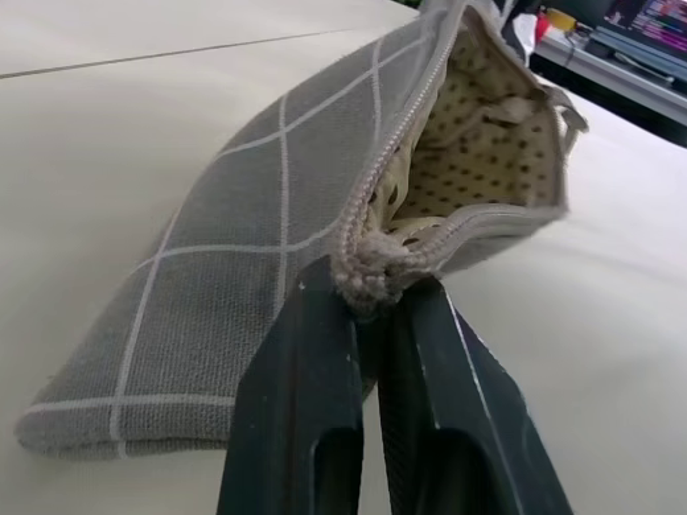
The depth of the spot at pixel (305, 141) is 15 cm.
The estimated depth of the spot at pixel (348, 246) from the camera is 8 cm.
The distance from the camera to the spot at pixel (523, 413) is 6 cm.
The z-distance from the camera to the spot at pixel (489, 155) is 15 cm.
